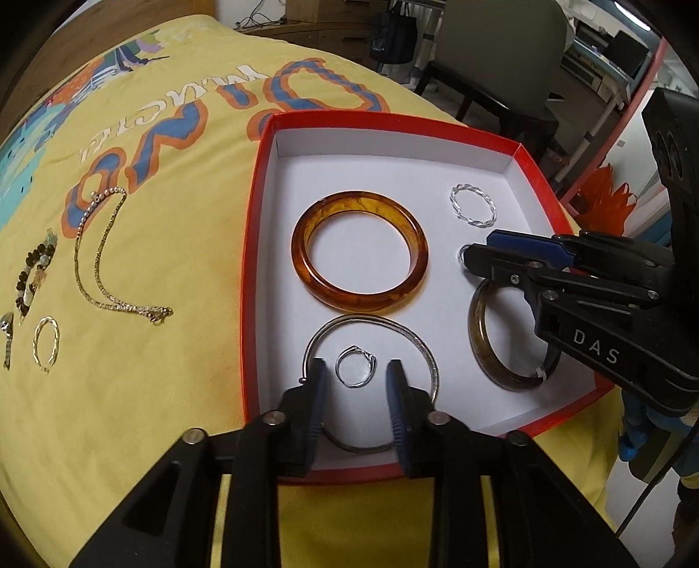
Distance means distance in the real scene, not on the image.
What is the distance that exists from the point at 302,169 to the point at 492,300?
155 millimetres

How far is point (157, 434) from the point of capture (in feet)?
0.310

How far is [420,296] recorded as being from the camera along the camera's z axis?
0.488ft

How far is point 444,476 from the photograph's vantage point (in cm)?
5.4

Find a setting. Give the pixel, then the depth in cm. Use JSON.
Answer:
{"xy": [355, 365], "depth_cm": 12.9}

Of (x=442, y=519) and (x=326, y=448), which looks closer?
(x=442, y=519)

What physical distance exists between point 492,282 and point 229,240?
0.161 metres

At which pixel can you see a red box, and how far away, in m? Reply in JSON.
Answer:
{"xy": [258, 245], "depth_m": 0.123}

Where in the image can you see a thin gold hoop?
[46, 343]

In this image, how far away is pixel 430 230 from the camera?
0.167m

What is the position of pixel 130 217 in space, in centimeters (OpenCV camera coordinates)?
(-16.7, -6.0, 14.1)

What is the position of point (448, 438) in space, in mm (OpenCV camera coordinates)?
(27, 41, 68)

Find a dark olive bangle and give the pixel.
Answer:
(481,345)

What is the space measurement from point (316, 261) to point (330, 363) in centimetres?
5.6

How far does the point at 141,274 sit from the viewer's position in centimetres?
12.7

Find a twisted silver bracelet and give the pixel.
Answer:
(473, 205)

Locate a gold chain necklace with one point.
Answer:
[94,262]

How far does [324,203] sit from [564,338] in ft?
0.455

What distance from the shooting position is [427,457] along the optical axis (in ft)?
0.219

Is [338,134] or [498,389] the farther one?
[338,134]

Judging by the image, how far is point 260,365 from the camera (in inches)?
4.23

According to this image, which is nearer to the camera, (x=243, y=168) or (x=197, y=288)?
(x=197, y=288)

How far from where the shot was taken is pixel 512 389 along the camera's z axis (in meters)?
0.133
